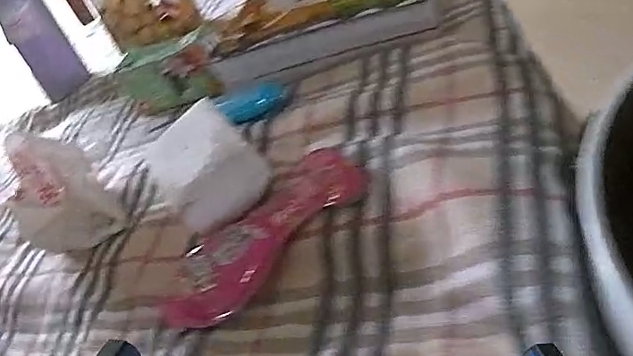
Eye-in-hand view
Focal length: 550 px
- If the crumpled white plastic bag located at x=59, y=192 were pushed directly toward the centre of the photo, which way would it move in the image, right or left?
- Right
- If you swept your gaze across the photo from one side edge to the other, which edge, right or left, should you start from to reach the crumpled white plastic bag located at x=59, y=192 as late as possible?
- Right
